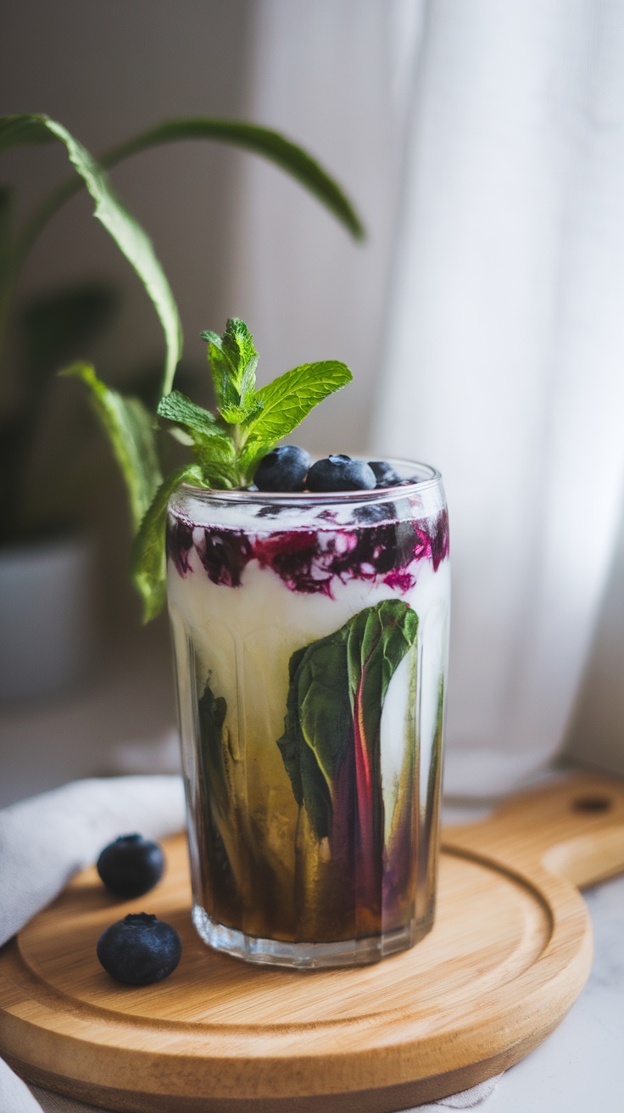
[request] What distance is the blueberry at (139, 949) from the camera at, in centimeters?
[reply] Approx. 34.0 centimeters.
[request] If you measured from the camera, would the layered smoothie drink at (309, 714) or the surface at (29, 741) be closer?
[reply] The layered smoothie drink at (309, 714).
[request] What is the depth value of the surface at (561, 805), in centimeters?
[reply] Approx. 44.2 centimeters.
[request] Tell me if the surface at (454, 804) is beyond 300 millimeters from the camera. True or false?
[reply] True.
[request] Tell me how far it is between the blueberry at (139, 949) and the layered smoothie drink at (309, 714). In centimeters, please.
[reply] Approx. 6.6 centimeters.
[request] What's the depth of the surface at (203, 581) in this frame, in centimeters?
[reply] Approx. 33.6 centimeters.
